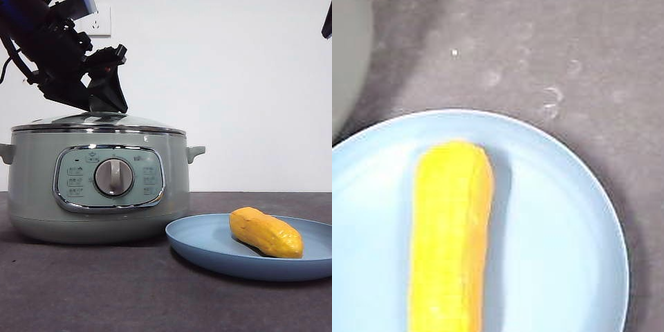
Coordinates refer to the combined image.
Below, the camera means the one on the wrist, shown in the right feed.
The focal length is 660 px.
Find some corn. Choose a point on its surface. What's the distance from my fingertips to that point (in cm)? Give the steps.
Where the fingertips would meet: pixel (460, 327), depth ~ 13.4 cm
Corn: pixel (450, 267), depth ~ 31.1 cm
Forward = object depth - fingertip depth = 31.1 - 13.4 = 17.7 cm
Right of the fingertips ~ -0.5 cm
Down from the fingertips ~ 0.7 cm
Distance = sqrt(forward**2 + right**2 + down**2) = sqrt(17.7**2 + (-0.5)**2 + 0.7**2) = 17.7 cm
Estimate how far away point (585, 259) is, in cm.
33.5
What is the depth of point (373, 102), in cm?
42.2
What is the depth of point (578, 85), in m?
0.391
